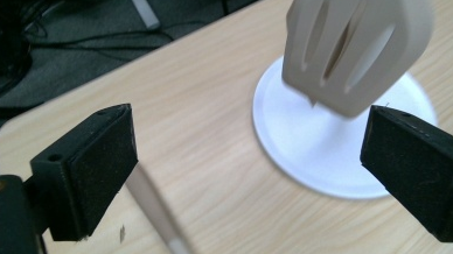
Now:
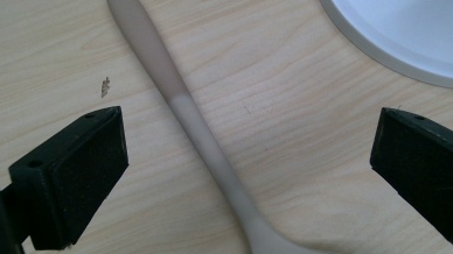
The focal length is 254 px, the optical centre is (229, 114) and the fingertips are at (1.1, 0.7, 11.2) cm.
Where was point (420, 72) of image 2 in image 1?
[330, 194]
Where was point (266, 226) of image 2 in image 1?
out of view
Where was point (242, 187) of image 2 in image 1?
out of view
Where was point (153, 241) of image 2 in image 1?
out of view
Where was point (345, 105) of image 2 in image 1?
[285, 224]
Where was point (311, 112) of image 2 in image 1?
[263, 233]
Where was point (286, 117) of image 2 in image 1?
[247, 239]
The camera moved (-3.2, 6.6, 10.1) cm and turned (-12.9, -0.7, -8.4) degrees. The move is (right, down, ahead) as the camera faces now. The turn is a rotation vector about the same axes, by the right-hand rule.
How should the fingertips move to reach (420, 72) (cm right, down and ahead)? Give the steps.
In image 1: (330, 194)
Lens distortion: small
Without the rotation = (330, 194) rotated by (12.9, 0.7, 8.4) degrees = (320, 148)
Shift in x = 320 − 420 = -100 px
Pixels from centre = 320 − 229 = 91 px
Depth = (focal length × move right − pixels from centre × move ahead) ÷ shift = (254 × (-3.2) − 91 × 10.1) ÷ (-100) = (-812.8 − 919.1) ÷ (-100) = -1731.9 ÷ (-100) = 17.3 cm
Right of the camera ≈ 13.2 cm
Down from the camera ≈ -2.9 cm
Offset = (right, down, depth) − fingertips = (13.2, -2.9, 17.3) − (1.1, 0.7, 11.2) = (12.1, -3.6, 6.1) cm
Would closing now pinch that exact spot? no
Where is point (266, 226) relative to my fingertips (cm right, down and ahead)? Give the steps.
In image 1: out of view, so can't triangulate
Estimated depth ≈ 14.4 cm
Right of the camera = (x − centre x) × depth ÷ focal length = (266 − 229) × 14.4 ÷ 254 = 2.1 cm
Down from the camera = (y − centre y) × depth ÷ focal length = (226 − 114) × 14.4 ÷ 254 = 6.3 cm
Offset = (right, down, depth) − fingertips = (2.1, 6.3, 14.4) − (1.1, 0.7, 11.2) = (1.0, 5.6, 3.2) cm
Would closing now pinch that exact spot? no
